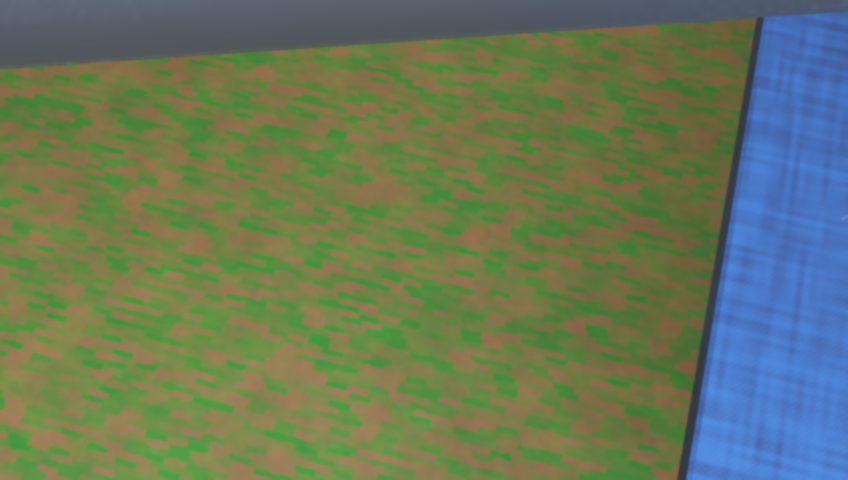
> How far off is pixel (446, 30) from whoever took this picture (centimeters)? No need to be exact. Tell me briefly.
Roughly 18 cm.
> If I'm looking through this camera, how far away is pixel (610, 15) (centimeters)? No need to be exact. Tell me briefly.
It's 16 cm away.
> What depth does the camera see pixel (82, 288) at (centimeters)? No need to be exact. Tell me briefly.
It's 153 cm away.
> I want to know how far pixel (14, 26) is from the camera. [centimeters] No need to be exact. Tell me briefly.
The depth is 20 cm.
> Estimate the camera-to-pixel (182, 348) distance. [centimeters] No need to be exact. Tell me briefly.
I'd estimate 149 cm.
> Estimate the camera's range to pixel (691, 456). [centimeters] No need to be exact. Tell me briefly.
44 cm.
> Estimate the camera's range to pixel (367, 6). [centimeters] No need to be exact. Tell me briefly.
Pixel (367, 6) sits about 17 cm away.
